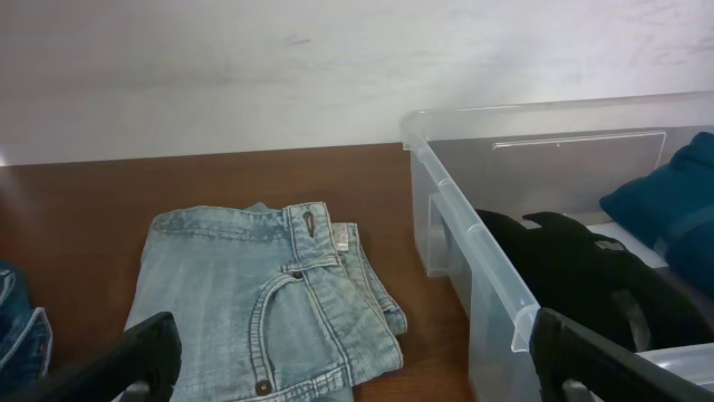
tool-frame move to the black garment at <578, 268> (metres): 0.16 right, 0.08 down and 0.14 forward
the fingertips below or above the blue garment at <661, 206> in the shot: below
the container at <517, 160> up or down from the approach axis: down
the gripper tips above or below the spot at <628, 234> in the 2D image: below
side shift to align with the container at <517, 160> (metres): 0.17 right
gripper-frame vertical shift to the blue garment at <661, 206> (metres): 0.08 down
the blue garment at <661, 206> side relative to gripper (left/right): right
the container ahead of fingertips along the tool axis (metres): 0.29
